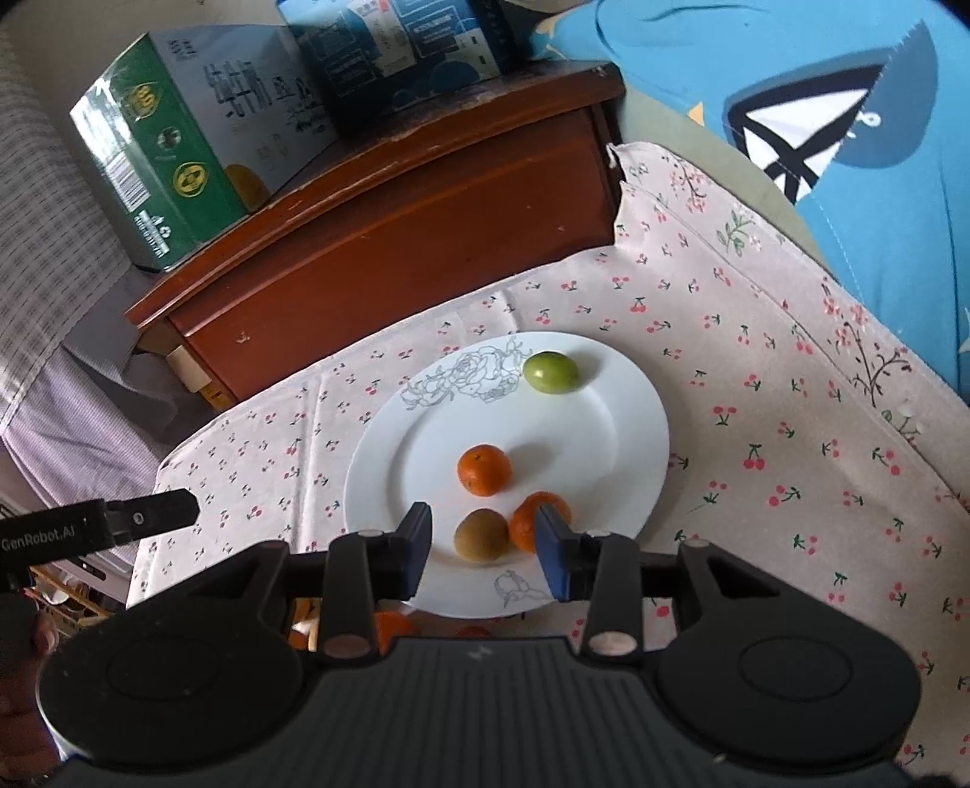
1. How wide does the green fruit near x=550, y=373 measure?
38 mm
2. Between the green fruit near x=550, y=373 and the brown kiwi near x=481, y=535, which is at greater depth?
The green fruit
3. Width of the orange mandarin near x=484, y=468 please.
30 mm
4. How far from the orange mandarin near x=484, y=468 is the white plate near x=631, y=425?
88 mm
